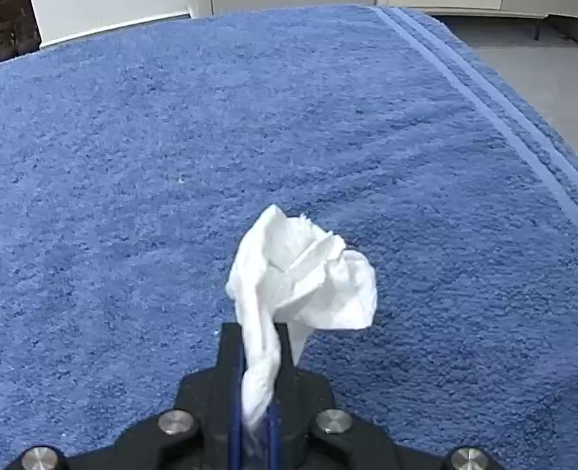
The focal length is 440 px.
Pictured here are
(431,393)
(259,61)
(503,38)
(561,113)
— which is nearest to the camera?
(431,393)

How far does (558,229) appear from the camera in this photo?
0.238 metres

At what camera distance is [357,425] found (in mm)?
82

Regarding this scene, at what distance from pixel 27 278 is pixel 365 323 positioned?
0.599 ft

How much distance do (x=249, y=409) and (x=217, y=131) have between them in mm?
238

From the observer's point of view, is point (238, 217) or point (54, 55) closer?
point (238, 217)

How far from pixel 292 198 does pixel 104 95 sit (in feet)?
0.682

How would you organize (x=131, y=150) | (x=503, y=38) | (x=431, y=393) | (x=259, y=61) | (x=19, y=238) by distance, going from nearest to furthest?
(x=431, y=393), (x=19, y=238), (x=131, y=150), (x=259, y=61), (x=503, y=38)

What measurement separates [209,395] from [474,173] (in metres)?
0.240

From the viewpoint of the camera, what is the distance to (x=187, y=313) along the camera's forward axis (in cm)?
20.3

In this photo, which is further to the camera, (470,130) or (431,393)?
(470,130)

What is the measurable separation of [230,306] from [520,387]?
0.143m

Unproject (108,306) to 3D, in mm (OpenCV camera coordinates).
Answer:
(-89, 36, 204)

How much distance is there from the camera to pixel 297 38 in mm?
405

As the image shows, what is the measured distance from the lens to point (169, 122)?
12.22 inches

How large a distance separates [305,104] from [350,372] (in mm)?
210

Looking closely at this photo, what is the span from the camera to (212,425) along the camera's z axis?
81 mm

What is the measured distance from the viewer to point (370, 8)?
18.32 inches

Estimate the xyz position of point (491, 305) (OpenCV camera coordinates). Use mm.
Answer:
(102, 36, 204)

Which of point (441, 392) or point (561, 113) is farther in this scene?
point (561, 113)

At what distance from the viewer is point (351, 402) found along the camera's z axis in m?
0.174

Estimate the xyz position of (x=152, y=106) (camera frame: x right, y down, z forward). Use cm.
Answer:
(-10.7, -10.2, 32.7)

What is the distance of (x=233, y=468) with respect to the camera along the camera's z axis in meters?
0.073
